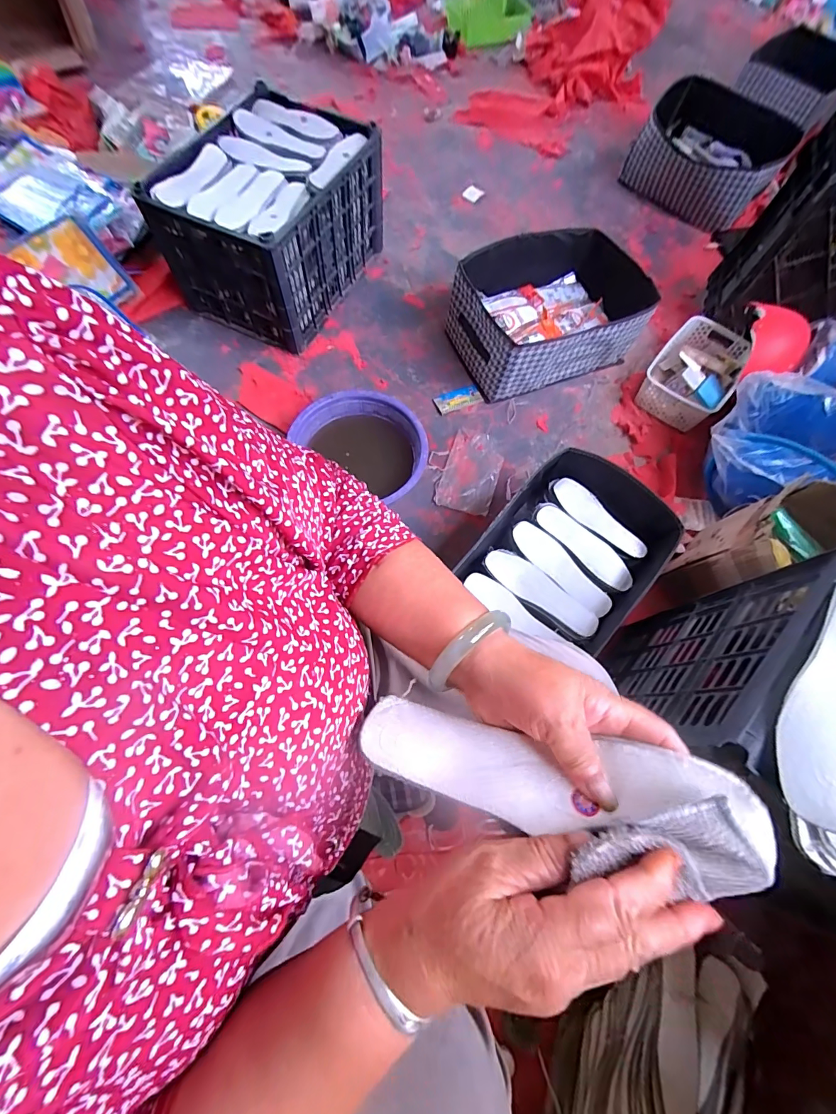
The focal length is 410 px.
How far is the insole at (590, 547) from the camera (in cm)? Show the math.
Opposite edges: (541, 505), (629, 588)
True span ≈ 24.1 cm
Span in the image = √((629 − 541)² + (588 − 505)²) = 121 px
Depth = focal length × true span / span in the image = 410 × 24.1 / 121 = 81.7 cm
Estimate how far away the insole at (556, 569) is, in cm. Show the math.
Opposite edges: (514, 527), (610, 609)
True span ≈ 24.2 cm
Span in the image = √((610 − 514)² + (609 − 527)²) = 126 px
Depth = focal length × true span / span in the image = 410 × 24.2 / 126 = 78.7 cm
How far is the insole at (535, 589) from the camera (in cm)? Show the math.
Opposite edges: (490, 552), (592, 635)
True span ≈ 24.7 cm
Span in the image = √((592 − 490)² + (635 − 552)²) = 132 px
Depth = focal length × true span / span in the image = 410 × 24.7 / 132 = 76.7 cm
